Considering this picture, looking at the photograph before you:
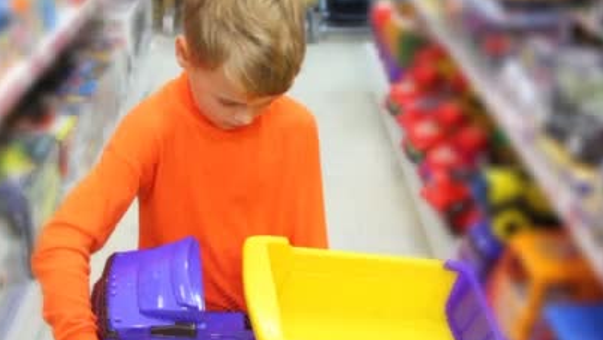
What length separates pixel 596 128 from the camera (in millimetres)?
1288

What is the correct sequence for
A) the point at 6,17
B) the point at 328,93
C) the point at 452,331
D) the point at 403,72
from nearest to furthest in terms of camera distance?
1. the point at 452,331
2. the point at 6,17
3. the point at 403,72
4. the point at 328,93

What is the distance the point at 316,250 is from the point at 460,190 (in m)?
1.11

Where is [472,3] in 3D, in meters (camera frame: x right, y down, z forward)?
(0.42, -0.41, 1.79)

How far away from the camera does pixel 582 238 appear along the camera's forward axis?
1.27m

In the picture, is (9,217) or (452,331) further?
(9,217)

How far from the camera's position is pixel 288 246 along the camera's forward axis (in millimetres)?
1062

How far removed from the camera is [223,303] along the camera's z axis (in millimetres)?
1133

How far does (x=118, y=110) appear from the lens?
283cm

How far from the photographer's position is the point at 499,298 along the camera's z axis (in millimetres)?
1667

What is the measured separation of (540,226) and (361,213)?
3.67 ft

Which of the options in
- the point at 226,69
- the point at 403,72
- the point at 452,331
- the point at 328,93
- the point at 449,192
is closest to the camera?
the point at 226,69

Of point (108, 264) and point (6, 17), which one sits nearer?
point (108, 264)

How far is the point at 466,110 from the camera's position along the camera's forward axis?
7.05 ft

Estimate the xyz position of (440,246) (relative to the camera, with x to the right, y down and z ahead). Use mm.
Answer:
(443, 244, 2275)

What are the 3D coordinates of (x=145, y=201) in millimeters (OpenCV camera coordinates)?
(-248, 50, 1101)

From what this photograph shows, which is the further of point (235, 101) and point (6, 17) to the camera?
point (6, 17)

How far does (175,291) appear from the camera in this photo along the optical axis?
95 centimetres

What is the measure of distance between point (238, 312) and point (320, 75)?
3011mm

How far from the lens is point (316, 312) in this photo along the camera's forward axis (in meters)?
1.18

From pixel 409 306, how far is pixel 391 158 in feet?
6.34

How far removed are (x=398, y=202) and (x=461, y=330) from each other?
160 cm
